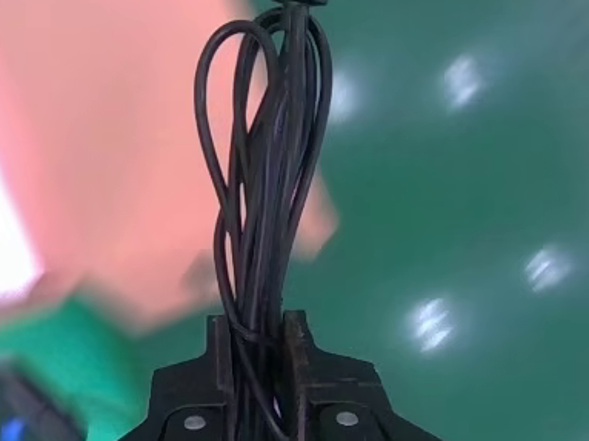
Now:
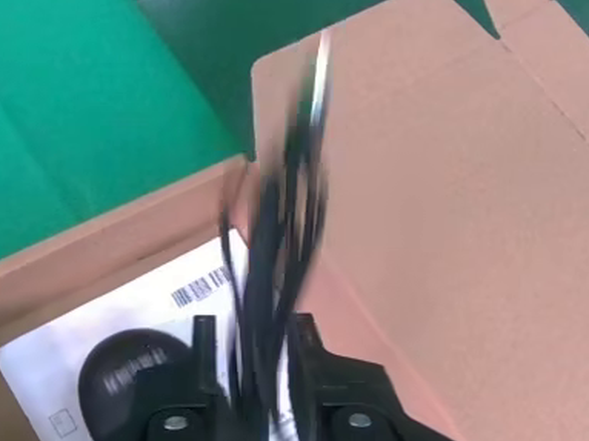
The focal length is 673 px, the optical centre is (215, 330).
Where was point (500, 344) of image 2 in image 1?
[115, 158]
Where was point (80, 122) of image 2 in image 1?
out of view
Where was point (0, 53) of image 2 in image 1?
out of view
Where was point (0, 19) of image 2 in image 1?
out of view
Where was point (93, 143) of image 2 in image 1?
out of view
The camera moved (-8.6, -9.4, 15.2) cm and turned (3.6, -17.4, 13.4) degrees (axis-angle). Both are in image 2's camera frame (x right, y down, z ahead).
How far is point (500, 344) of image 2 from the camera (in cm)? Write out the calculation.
In image 1: (115, 158)
Lens distortion: small
With the camera's turn undone = (115, 158) rotated by (-3.6, 17.4, -13.4) degrees = (287, 207)
Disparity in x = 287 - 500 = -213 px
Pixels from centre = 287 - 215 = 72 px
Depth = (focal length × move right - pixels from centre × move ahead) / disparity = (673 × (-8.6) - 72 × 15.2) / (-213) = (-5787.8 - 1094.4) / (-213) = -6882.2 / (-213) = 32.3 cm
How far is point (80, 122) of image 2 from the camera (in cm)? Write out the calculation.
In image 1: out of view, so can't triangulate
Depth by eye ≈ 39.6 cm
